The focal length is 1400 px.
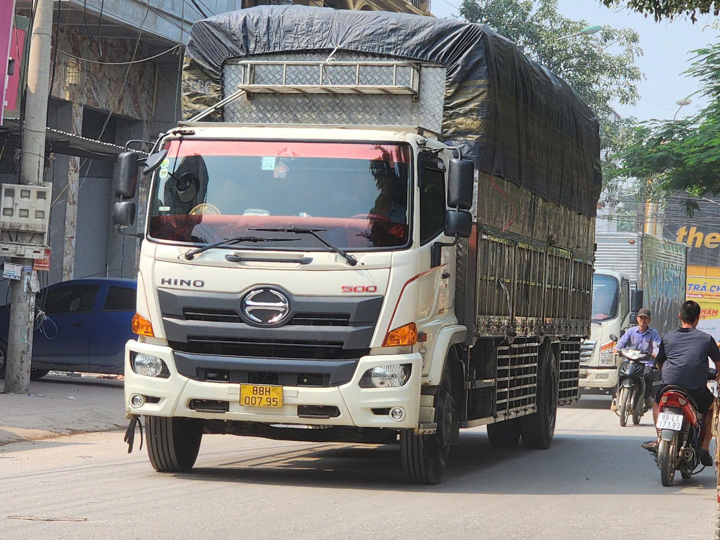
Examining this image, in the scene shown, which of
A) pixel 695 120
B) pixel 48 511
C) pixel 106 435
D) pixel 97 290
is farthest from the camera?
pixel 695 120

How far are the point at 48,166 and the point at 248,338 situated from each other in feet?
50.2

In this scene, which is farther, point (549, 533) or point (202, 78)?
point (202, 78)

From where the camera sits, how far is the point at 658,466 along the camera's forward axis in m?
13.7

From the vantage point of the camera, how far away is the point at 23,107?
20.4 m

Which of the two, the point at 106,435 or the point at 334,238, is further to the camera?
the point at 106,435

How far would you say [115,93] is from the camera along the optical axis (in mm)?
26122

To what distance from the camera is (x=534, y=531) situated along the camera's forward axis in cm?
948

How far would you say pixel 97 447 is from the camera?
1457cm

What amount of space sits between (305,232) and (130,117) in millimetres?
16830

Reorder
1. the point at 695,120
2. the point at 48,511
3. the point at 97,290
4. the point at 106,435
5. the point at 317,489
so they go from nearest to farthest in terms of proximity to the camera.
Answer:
the point at 48,511, the point at 317,489, the point at 106,435, the point at 97,290, the point at 695,120

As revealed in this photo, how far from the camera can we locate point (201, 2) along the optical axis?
2711 cm

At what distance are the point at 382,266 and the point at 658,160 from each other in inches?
1025

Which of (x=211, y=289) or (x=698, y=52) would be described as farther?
(x=698, y=52)

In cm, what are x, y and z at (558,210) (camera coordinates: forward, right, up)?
(1653, 236, 70)

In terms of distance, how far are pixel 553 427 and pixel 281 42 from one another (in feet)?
21.1

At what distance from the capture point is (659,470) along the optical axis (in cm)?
1406

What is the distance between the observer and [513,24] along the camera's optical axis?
4889cm

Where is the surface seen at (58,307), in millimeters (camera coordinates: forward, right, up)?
(21959, -4637, -580)

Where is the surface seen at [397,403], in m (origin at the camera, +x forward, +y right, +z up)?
(10.82, 0.29, -1.03)

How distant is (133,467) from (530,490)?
3529 millimetres

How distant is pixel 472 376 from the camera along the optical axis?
1260cm

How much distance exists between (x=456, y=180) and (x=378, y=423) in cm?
200
